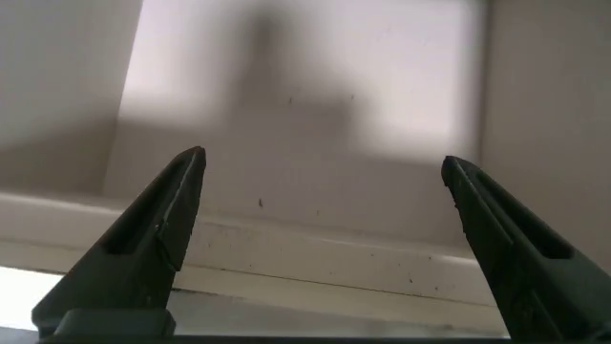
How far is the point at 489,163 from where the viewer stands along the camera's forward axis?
252mm

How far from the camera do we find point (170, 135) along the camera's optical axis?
0.838 ft

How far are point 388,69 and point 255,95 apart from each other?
0.114 m

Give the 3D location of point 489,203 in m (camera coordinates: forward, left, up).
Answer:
(0.098, -0.058, -0.010)

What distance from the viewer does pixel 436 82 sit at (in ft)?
0.860

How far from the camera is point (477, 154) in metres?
0.263

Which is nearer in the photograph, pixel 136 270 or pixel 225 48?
pixel 136 270

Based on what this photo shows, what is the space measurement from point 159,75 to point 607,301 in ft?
0.932

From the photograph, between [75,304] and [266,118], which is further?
[266,118]

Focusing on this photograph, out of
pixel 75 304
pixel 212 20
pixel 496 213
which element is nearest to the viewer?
pixel 75 304

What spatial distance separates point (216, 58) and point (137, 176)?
0.115 m

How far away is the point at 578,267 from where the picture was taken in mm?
74

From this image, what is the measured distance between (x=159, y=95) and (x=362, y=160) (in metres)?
0.176

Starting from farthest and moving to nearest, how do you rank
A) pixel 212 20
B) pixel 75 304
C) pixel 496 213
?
pixel 212 20 > pixel 496 213 > pixel 75 304

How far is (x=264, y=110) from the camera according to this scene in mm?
259

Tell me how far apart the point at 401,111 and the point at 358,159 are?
54 mm

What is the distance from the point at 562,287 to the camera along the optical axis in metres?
0.070

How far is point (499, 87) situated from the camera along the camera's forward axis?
250 mm

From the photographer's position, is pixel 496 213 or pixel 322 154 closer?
pixel 496 213

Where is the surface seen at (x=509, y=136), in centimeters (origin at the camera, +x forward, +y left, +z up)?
(23.5, -15.6, 2.7)

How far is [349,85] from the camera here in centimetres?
26.3

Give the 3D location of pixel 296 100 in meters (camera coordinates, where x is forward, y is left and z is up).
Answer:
(0.261, 0.006, 0.059)

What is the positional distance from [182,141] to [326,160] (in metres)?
0.119
